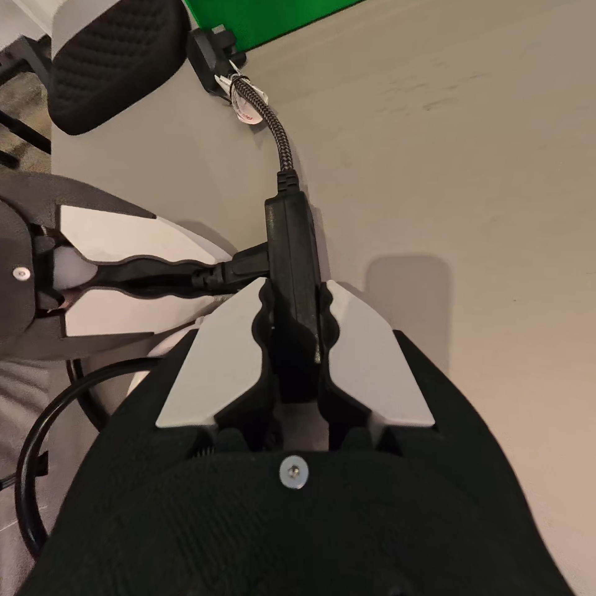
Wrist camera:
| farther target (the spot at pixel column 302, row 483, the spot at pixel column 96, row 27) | the spot at pixel column 96, row 27 |
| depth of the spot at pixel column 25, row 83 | 182.5 cm |
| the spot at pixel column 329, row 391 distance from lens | 7.2 cm |
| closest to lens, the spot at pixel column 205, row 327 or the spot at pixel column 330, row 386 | the spot at pixel column 330, row 386 |
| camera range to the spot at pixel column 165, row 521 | 4.4 cm |
